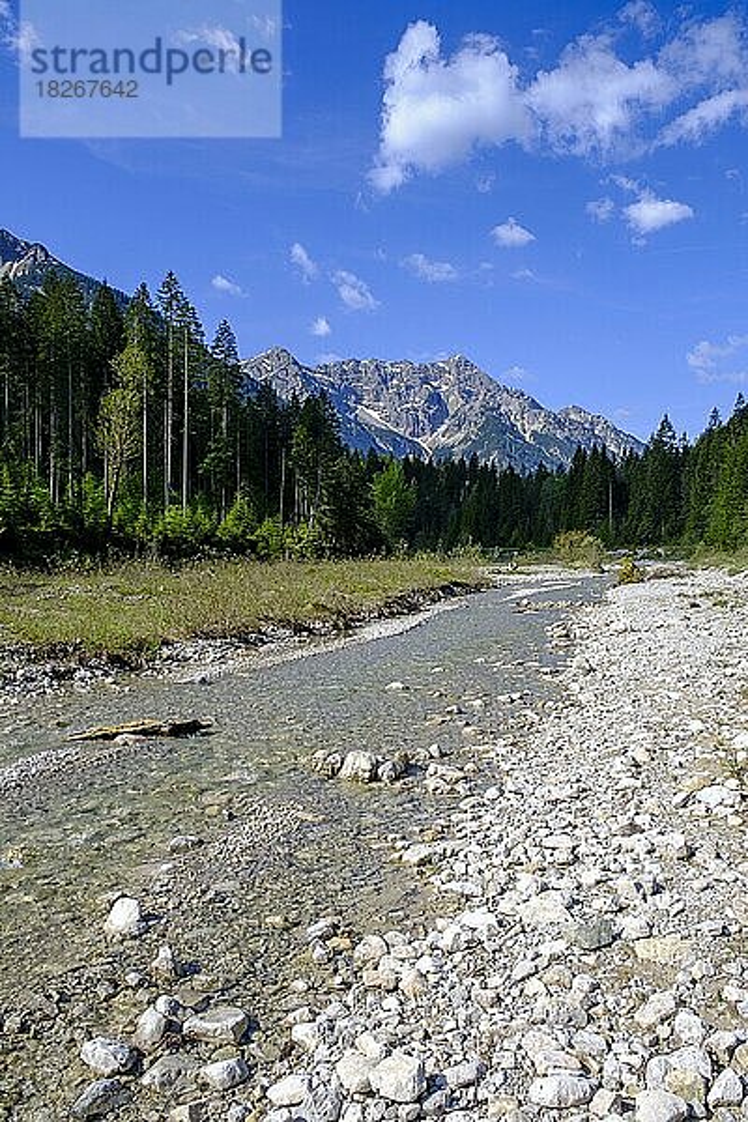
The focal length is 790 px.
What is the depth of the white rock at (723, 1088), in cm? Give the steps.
Edge pixels: (727, 1068), (727, 1107)
Physical size ~ 16.9 cm
Size in the image = 1107 - 1068 = 39 px
Distance from the camera = focal length * physical size / size in the image = 790 * 16.9 / 39 = 342.3 cm
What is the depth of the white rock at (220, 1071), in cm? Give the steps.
Edge pixels: (200, 1081), (247, 1069)
Physical size ~ 24.1 cm
Size in the image = sqrt((247 - 200)**2 + (1081 - 1069)**2) = 49 px
Distance from the camera = focal length * physical size / size in the image = 790 * 24.1 / 49 = 388.6 cm
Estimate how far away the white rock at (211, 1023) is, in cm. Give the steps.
Edge pixels: (182, 1026), (249, 1025)
Physical size ~ 36.4 cm
Size in the image = sqrt((249 - 182)**2 + (1026 - 1025)**2) = 67 px
Distance from the camera = focal length * physical size / size in the image = 790 * 36.4 / 67 = 429.2 cm
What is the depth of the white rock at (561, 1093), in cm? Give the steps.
Edge pixels: (528, 1095), (593, 1086)
Physical size ~ 29.9 cm
Size in the image = sqrt((593 - 528)**2 + (1095 - 1086)**2) = 66 px
Distance from the camera = focal length * physical size / size in the image = 790 * 29.9 / 66 = 357.9 cm
